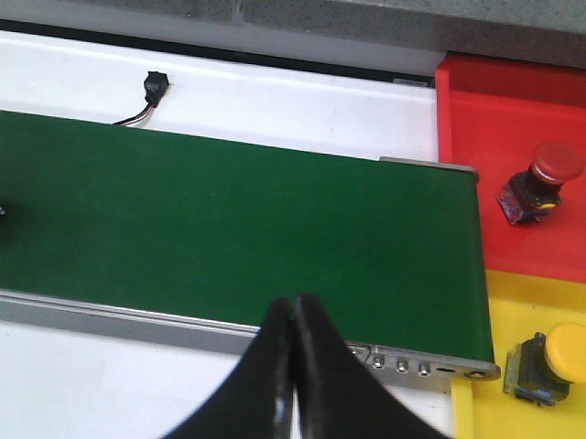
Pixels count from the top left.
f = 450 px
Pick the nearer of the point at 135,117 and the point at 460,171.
the point at 460,171

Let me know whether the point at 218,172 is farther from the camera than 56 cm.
no

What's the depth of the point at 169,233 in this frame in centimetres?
31.3 cm

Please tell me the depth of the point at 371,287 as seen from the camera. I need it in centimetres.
29.5 cm

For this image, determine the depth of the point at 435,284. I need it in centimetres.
29.7 cm

